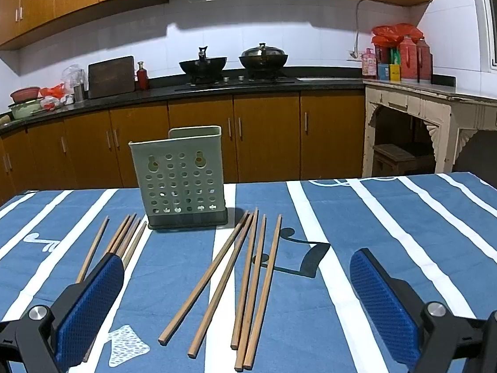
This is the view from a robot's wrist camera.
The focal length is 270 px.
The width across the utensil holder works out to 0.125 metres.
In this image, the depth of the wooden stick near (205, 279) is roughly 0.296 metres.
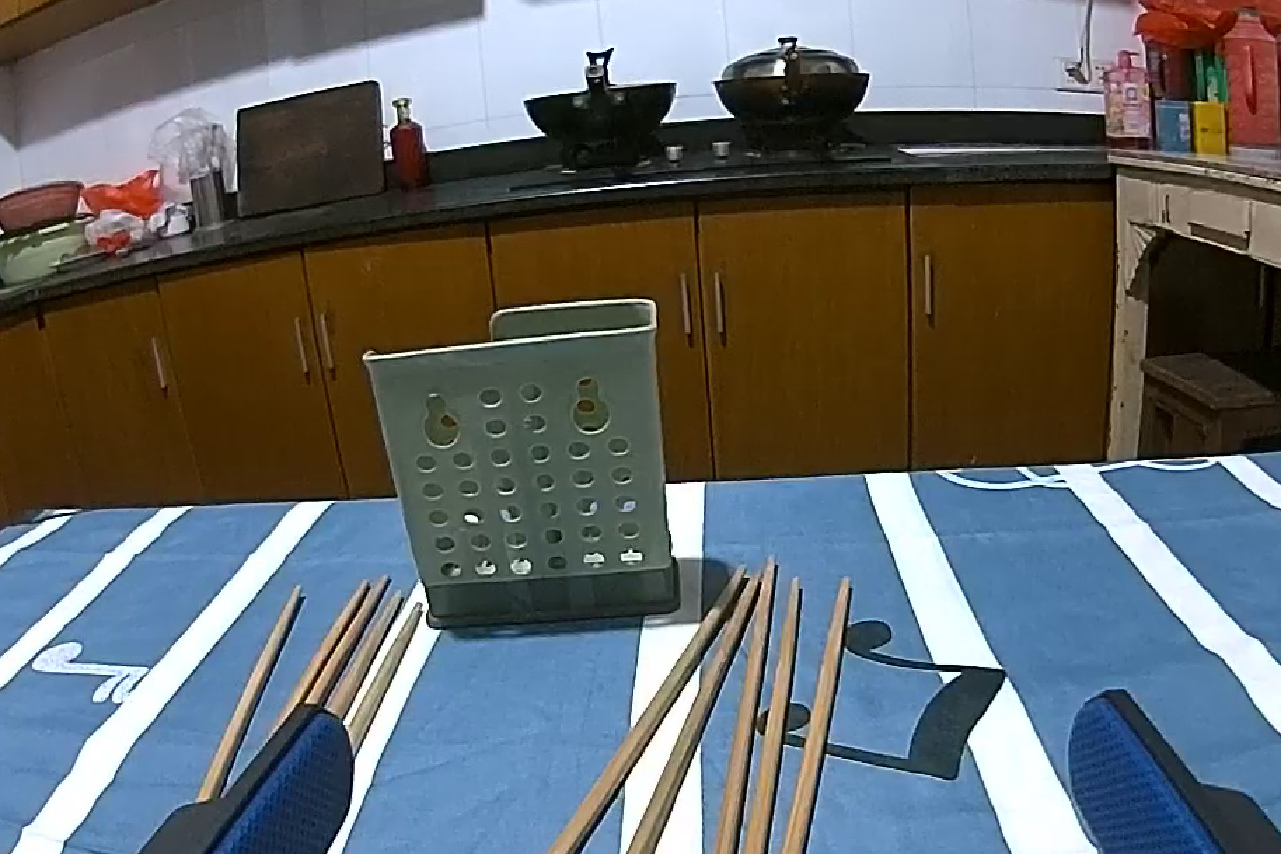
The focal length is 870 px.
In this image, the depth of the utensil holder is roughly 0.379 metres.
